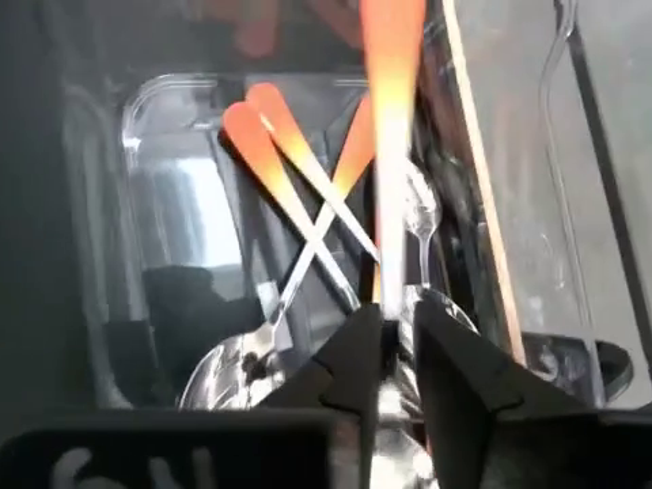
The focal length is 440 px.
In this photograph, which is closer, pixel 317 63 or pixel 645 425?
pixel 645 425

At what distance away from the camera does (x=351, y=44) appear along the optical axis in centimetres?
25.4

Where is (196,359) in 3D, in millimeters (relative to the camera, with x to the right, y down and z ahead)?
(-57, 51, 199)

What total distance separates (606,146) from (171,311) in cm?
180.2

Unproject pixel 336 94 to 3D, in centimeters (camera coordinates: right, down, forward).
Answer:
(0.6, -8.3, 24.4)

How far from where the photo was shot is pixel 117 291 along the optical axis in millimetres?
195

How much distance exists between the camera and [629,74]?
168.6cm

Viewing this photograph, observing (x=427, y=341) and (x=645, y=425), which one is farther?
(x=427, y=341)

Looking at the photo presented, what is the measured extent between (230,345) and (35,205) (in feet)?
0.325

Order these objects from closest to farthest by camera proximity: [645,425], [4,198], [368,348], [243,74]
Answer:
[645,425] < [368,348] < [4,198] < [243,74]

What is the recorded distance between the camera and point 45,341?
0.184m

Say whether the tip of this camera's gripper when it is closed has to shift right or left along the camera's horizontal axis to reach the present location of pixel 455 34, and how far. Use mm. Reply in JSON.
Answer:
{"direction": "right", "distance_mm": 60}

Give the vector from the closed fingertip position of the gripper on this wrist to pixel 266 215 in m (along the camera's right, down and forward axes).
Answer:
(-0.046, -0.033, 0.109)

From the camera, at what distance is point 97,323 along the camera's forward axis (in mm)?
191

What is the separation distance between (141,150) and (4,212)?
0.059 m

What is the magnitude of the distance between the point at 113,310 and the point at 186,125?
90mm

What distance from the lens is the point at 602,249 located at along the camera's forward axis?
4.847 feet

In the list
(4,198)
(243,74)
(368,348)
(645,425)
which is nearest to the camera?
(645,425)

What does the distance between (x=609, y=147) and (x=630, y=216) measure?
0.269 metres

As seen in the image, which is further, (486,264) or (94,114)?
(486,264)

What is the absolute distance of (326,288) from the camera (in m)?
0.215

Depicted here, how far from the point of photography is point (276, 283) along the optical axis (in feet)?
0.694

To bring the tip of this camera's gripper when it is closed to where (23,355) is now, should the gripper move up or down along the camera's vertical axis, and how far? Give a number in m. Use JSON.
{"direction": "down", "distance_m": 0.025}

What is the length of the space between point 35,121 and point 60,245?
5.4 cm

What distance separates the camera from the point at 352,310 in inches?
8.54

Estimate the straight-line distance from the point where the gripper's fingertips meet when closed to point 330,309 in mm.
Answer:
107

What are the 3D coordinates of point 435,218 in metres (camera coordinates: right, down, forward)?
(0.060, -0.014, 0.237)
